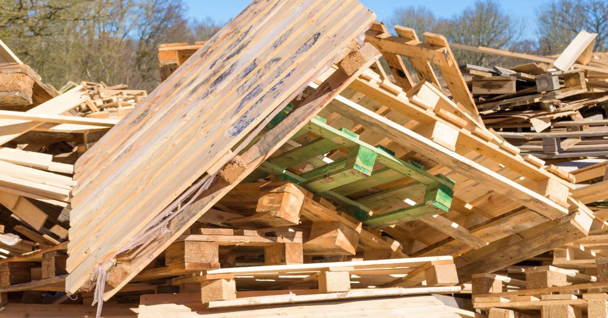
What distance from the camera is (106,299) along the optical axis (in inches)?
160

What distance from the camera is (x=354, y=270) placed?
5.13 m

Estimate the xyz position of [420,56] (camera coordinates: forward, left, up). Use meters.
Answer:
(5.72, -1.01, 0.89)

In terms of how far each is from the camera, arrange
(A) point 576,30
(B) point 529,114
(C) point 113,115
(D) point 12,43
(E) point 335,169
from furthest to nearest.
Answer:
(A) point 576,30, (D) point 12,43, (B) point 529,114, (C) point 113,115, (E) point 335,169

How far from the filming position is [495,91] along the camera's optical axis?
9562 millimetres

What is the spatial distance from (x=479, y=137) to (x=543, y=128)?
4.79 metres

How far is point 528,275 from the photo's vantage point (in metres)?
5.48

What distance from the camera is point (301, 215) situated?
534cm

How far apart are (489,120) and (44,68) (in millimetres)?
21178

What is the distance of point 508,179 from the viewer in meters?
5.21

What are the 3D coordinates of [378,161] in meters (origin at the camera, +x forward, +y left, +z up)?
(4.79, -0.54, -0.02)

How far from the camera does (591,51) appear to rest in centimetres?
995

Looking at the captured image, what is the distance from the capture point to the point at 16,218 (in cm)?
609

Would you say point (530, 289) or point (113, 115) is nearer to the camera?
point (530, 289)

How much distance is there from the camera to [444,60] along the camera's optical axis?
18.4 feet

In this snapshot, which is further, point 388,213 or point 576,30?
point 576,30

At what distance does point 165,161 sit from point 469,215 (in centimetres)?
278

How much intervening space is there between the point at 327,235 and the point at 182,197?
1.58m

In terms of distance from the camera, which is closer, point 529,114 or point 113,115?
point 113,115

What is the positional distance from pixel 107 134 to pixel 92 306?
1535mm

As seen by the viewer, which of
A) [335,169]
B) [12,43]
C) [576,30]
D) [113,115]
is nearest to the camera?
[335,169]

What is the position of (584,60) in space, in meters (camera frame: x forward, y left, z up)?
(9.97, -4.23, 1.49)

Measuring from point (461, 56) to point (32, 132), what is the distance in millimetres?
35966
